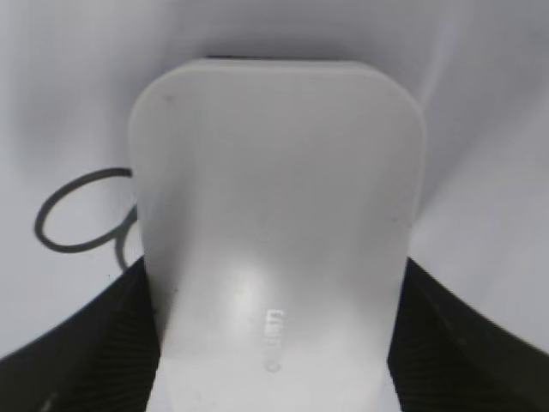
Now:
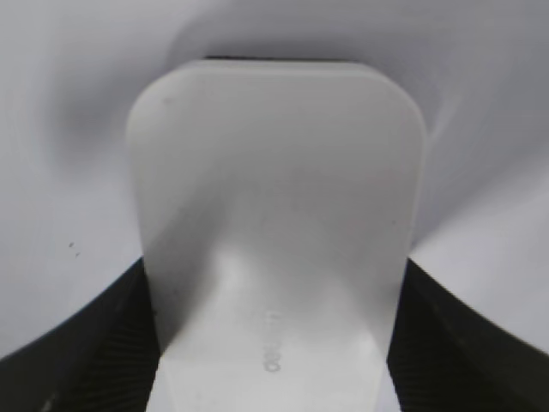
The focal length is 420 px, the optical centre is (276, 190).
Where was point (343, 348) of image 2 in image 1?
hidden
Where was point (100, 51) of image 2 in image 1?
out of view
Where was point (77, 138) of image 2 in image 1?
out of view
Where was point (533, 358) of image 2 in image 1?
on the gripper
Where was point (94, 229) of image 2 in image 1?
out of view
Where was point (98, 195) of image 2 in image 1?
out of view
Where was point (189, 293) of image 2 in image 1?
moved
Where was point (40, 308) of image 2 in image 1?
out of view
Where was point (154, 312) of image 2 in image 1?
on the gripper
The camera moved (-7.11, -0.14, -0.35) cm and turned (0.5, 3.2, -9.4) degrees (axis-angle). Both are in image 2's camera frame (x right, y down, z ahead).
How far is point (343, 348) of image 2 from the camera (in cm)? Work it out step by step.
Same point in image 1: hidden, so can't triangulate
Estimated depth ≈ 11.0 cm
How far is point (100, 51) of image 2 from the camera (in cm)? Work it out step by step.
Same point in image 1: out of view, so can't triangulate
Estimated depth ≈ 11.4 cm
